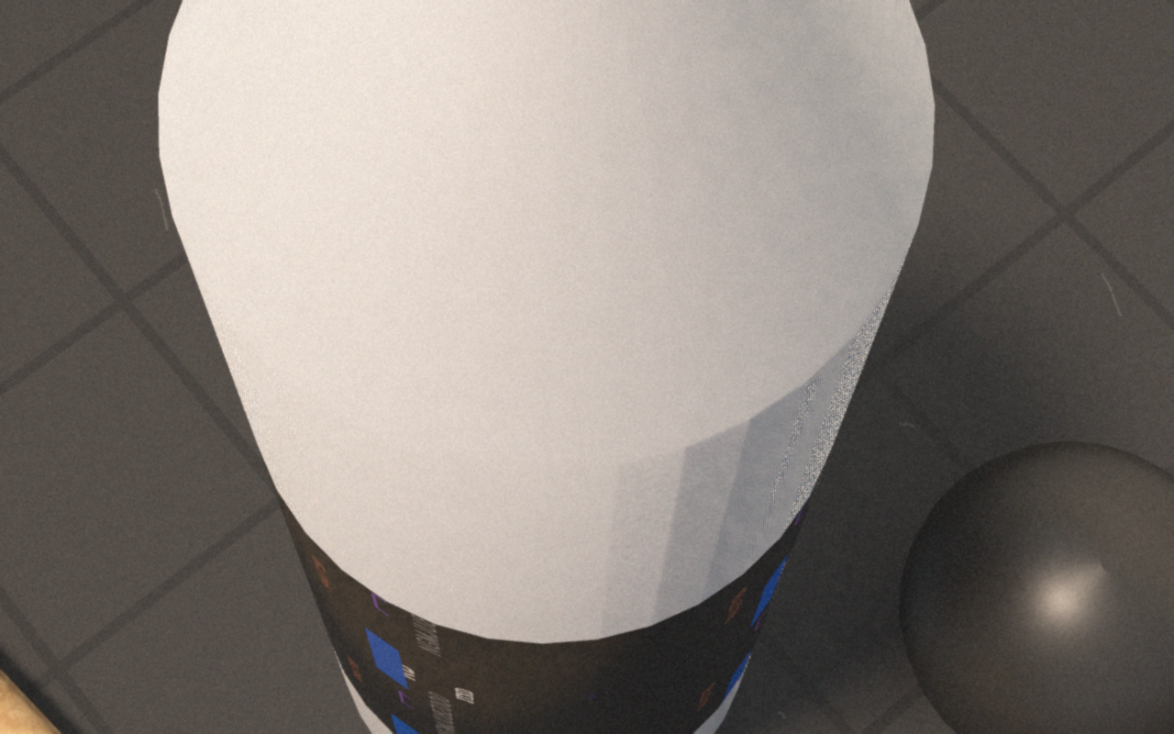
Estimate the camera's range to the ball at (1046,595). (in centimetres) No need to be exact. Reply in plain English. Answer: The distance between the camera and the ball at (1046,595) comes out to 40 cm.
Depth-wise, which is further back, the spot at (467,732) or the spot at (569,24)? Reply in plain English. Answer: Seen from the camera, of the spot at (467,732) and the spot at (569,24) the further one is the spot at (467,732).
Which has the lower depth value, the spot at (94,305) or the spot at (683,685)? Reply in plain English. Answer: Out of the spot at (94,305) and the spot at (683,685), closest to the camera is the spot at (683,685).
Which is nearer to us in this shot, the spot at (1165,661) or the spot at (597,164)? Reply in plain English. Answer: Looking at the spot at (1165,661) and the spot at (597,164), what sits nearer the lens is the spot at (597,164).
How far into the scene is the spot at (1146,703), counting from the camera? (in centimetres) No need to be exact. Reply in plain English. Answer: The spot at (1146,703) has a depth from the camera of 40 cm.
